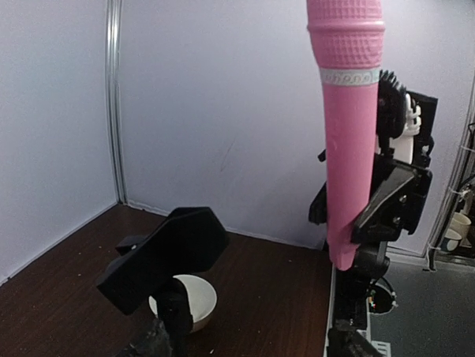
<question>Quick one, camera's view: which side of the pink shaft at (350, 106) is farther from the gripper, right or left?</question>
<answer>right</answer>
<question>The pink microphone would linger in the frame longest under a pan in which direction, right or left?</question>
<answer>right</answer>
<question>Reading the photo as a north-up map, which of the pink microphone or the pink shaft would you reach first when walking in from its southern edge?</question>
<answer>the pink shaft</answer>
<question>Which half of the picture would contain the pink shaft, left or right, after a flip that keeps the left and right edges where they are?</question>
<answer>right</answer>
<question>Which of the pink shaft or the pink microphone leaves more empty space between itself and the top of the image?</question>
<answer>the pink shaft</answer>
